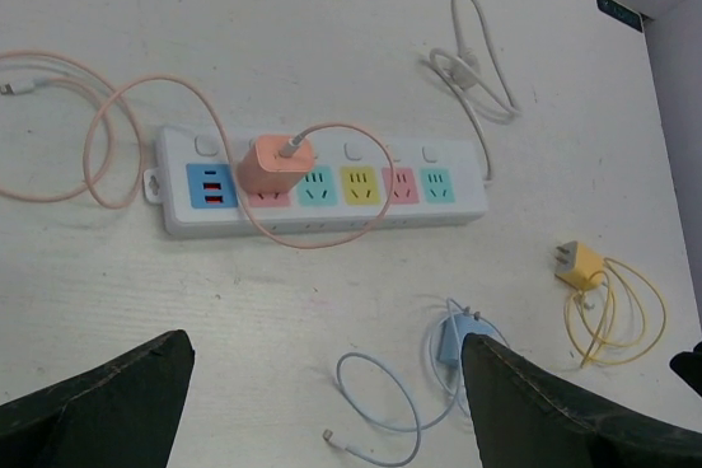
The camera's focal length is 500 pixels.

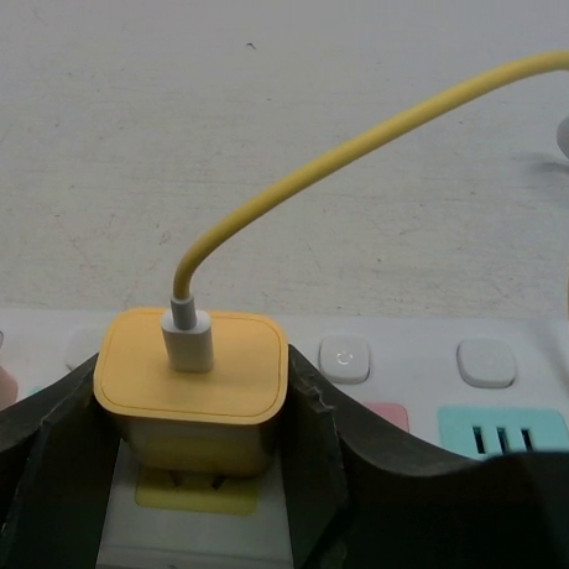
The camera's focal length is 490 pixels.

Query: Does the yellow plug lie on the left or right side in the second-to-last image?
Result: right
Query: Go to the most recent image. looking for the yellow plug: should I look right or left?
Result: left
